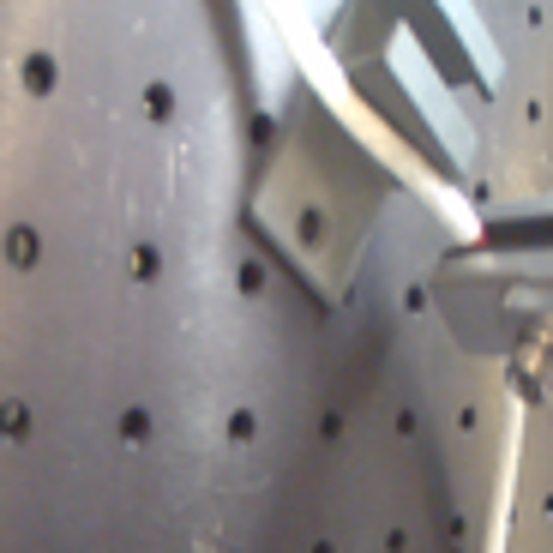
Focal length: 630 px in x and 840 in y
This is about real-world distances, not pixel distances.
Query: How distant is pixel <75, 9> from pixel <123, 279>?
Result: around 4.1cm
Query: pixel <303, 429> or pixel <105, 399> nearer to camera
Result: pixel <105, 399>
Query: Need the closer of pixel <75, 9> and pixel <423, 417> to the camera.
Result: pixel <75, 9>
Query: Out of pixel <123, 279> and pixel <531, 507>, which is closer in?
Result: pixel <123, 279>
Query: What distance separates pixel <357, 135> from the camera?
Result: around 13.7cm
